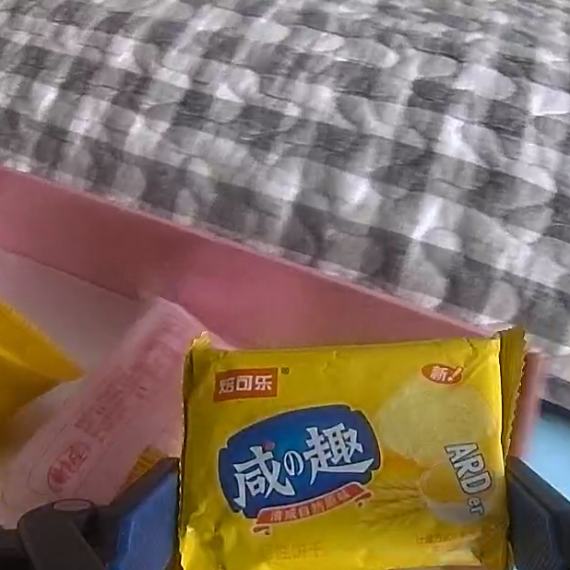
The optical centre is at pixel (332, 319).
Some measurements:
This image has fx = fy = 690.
how far is the blue label from the camera along each axis (x right, y down, z forward)? give three numbers in m. -0.006, 0.028, 0.128
Along the camera axes (x right, y down, z forward), how far is the jam-biscuit packet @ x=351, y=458 from the camera in each direction? Give signed values in m. 0.003, 0.027, 0.128
